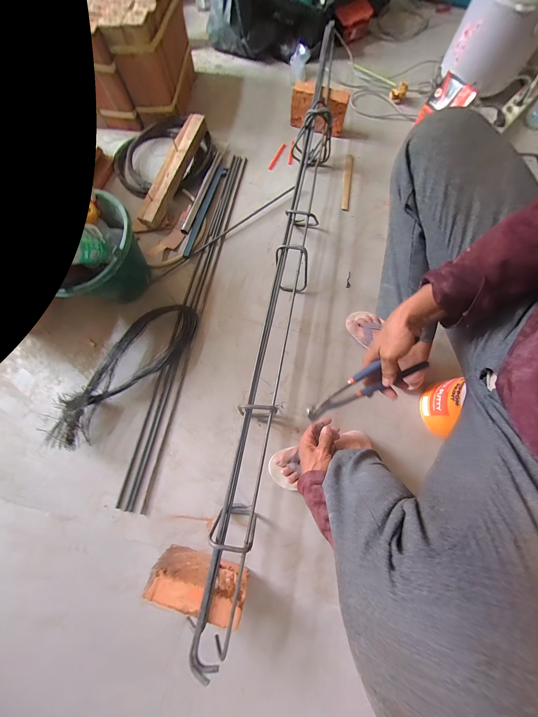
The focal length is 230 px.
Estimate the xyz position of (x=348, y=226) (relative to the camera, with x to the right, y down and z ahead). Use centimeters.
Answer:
(25.5, -42.8, 73.0)

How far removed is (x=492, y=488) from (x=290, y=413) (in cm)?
42.5

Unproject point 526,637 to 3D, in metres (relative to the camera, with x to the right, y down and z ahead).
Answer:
(0.130, 0.141, 0.114)

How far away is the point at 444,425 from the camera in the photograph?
0.524 meters

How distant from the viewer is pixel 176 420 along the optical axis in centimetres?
60.0

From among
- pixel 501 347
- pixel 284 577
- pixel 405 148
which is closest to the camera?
pixel 501 347

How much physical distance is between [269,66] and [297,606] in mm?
1709

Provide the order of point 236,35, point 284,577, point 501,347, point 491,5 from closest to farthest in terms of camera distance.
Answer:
1. point 501,347
2. point 284,577
3. point 491,5
4. point 236,35

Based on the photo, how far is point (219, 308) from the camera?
2.175 ft

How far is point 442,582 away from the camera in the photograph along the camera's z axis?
133 mm

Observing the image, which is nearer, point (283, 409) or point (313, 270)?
point (283, 409)

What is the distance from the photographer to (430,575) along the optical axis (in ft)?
0.449

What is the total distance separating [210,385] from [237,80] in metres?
1.143

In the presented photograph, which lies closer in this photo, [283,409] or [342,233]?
[283,409]

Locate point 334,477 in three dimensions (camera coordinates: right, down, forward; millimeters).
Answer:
(104, 190, 362)

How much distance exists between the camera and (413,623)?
0.405 feet

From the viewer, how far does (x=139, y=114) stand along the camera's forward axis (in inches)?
30.48

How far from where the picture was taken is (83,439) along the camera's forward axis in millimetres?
595

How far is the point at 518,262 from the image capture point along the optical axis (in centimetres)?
26.5

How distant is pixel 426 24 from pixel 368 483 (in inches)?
72.15

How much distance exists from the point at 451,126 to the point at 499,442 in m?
0.424

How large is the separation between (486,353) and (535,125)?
1178mm

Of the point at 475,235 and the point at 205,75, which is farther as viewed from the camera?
the point at 205,75
